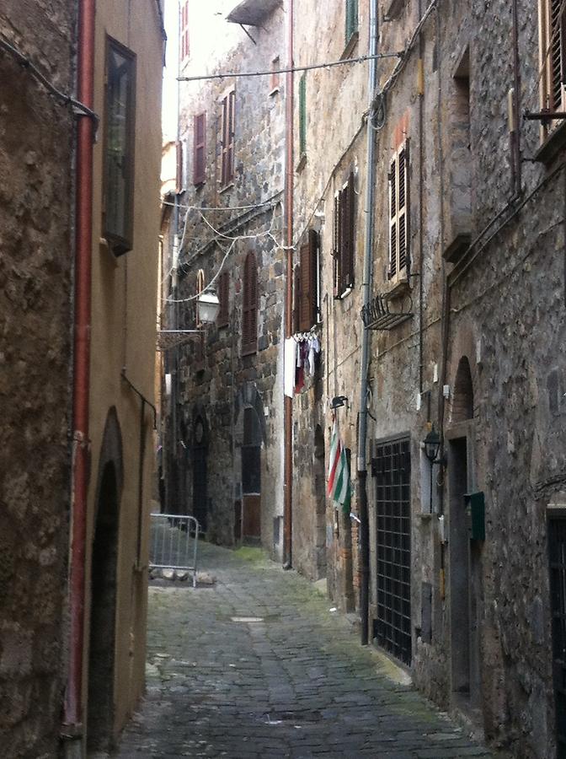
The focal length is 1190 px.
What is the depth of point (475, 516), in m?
7.973
